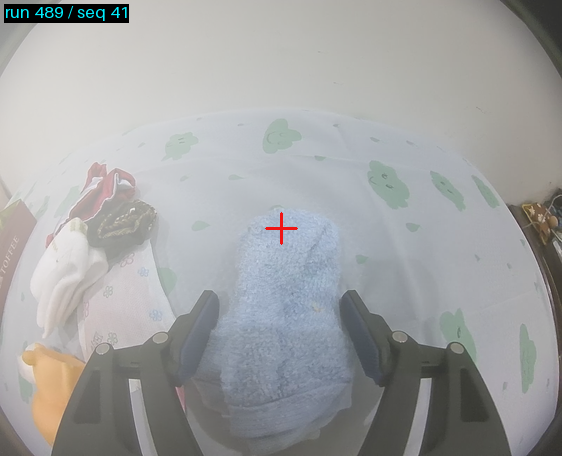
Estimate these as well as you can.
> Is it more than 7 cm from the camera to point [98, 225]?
Yes.
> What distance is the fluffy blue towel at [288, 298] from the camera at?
10.1 cm.
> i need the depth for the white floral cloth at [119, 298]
10.4 cm.
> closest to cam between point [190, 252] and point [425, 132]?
Point [190, 252].
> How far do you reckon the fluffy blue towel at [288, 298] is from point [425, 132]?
35.7 cm.
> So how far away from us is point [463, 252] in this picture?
14.1 cm.
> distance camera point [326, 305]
10.1 cm.
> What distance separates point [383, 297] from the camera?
12.0 cm.
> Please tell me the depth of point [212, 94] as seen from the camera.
24.9 cm.
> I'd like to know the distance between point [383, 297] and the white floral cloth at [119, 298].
16.4 cm.
